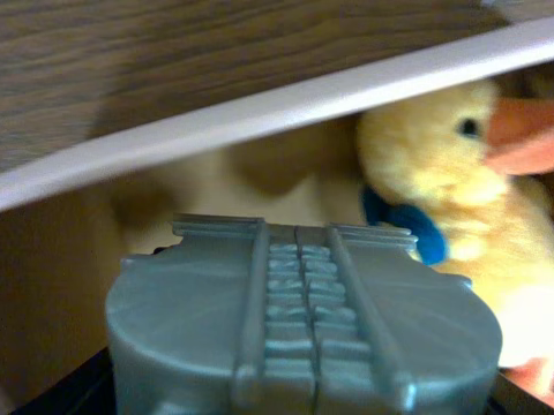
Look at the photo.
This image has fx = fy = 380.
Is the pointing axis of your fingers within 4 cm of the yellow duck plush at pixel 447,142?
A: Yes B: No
B: No
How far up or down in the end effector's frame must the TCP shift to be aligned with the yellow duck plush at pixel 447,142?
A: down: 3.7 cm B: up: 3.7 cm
B: up: 3.7 cm
